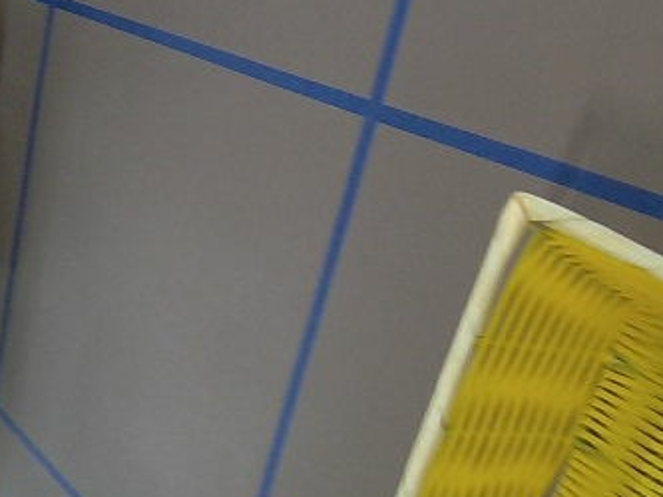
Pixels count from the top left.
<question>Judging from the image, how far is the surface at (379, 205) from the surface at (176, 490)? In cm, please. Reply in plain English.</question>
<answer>The surface at (379, 205) and the surface at (176, 490) sit about 29.2 cm from each other.</answer>
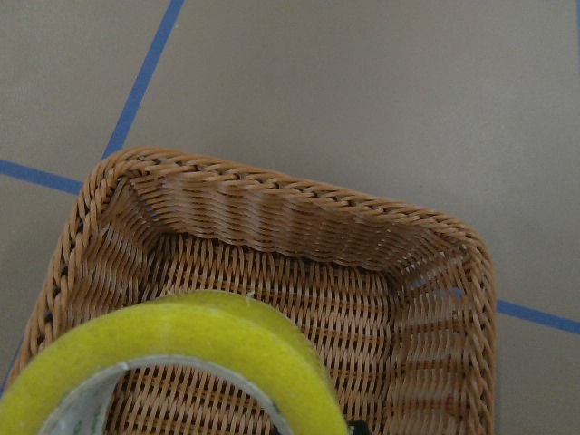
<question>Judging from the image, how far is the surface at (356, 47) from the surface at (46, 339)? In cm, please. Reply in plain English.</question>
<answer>The surface at (356, 47) and the surface at (46, 339) sit about 32.7 cm from each other.</answer>
